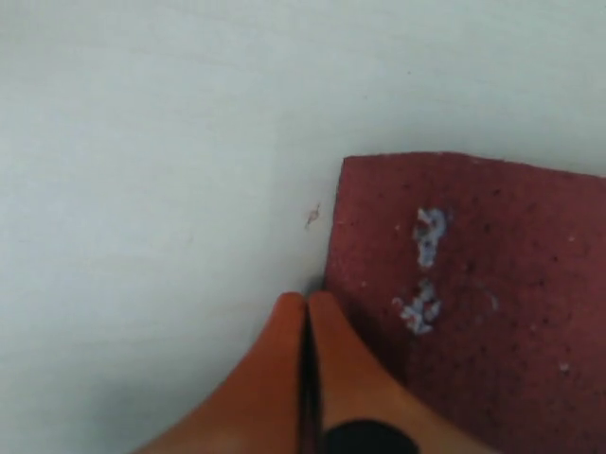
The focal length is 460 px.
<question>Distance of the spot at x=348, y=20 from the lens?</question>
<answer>About 13.7 centimetres.</answer>
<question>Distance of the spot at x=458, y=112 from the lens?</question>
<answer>About 15.1 centimetres.</answer>
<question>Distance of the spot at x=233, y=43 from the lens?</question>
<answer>About 12.7 centimetres.</answer>
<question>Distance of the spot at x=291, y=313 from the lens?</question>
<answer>About 10.2 centimetres.</answer>
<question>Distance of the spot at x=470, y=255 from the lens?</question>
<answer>About 9.5 centimetres.</answer>
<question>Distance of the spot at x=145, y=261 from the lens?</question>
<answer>About 12.4 centimetres.</answer>
